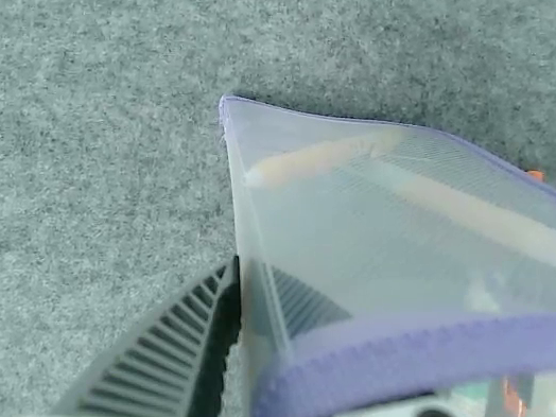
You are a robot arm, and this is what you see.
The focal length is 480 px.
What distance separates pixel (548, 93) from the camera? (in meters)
0.283 m

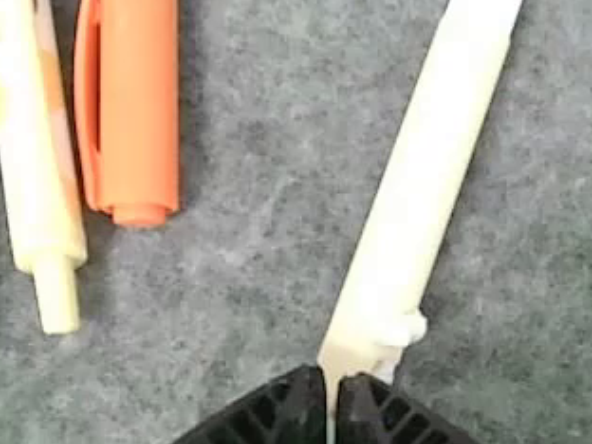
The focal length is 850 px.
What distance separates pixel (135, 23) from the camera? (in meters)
0.143 m

